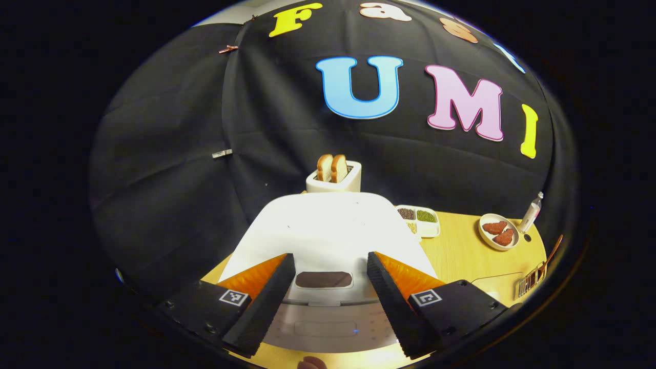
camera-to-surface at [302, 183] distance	77.3 centimetres
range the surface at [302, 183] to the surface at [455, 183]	68.0 centimetres
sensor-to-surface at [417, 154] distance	53.0 centimetres
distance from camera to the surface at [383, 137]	54.9 centimetres
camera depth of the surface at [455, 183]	51.0 centimetres
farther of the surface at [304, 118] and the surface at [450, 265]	the surface at [304, 118]
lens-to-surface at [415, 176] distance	56.8 centimetres
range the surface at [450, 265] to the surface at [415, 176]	39.3 centimetres
